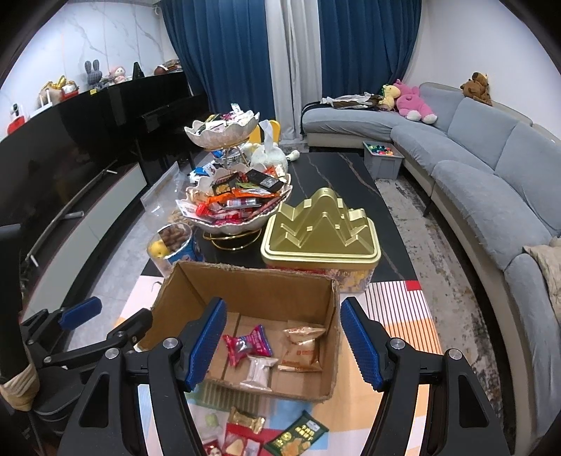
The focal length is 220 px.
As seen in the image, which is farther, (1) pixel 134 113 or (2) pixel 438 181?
(1) pixel 134 113

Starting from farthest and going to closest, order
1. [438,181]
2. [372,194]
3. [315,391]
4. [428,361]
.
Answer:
[438,181] → [372,194] → [315,391] → [428,361]

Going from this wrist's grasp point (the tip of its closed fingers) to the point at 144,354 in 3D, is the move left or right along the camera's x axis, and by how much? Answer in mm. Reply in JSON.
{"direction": "left", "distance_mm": 65}

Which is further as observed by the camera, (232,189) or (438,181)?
(438,181)

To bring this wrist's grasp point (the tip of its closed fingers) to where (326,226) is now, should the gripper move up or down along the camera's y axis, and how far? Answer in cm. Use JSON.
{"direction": "up", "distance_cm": 5.9}

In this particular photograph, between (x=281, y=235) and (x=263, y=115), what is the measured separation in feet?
7.567

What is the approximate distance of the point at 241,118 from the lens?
0.476 meters

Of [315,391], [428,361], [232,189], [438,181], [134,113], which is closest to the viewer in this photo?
[428,361]

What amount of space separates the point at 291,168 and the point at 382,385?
2.728 feet

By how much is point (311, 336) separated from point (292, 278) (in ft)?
0.345

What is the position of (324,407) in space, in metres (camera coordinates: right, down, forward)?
(0.064, 0.257, 0.258)

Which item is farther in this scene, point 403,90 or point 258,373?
point 403,90

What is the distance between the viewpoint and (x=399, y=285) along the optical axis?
1.328 ft

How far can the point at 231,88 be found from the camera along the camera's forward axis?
1.938m

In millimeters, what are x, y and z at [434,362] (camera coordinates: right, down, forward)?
(69, 55, 69)

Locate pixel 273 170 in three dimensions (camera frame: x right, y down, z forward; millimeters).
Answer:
(-27, -187, 549)

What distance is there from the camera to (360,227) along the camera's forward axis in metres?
0.338

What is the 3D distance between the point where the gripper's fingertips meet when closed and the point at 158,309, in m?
0.217

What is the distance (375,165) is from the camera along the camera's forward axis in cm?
144.6

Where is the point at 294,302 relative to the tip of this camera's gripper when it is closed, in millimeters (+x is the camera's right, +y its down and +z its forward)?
(15, 55, 185)

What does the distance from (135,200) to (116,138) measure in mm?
577

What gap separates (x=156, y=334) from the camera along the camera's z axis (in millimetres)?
237

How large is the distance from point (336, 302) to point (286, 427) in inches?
8.64

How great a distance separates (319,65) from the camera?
178.6 centimetres

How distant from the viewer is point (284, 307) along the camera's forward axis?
329mm

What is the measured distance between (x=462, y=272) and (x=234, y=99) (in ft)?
8.554

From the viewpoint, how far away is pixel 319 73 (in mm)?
1851
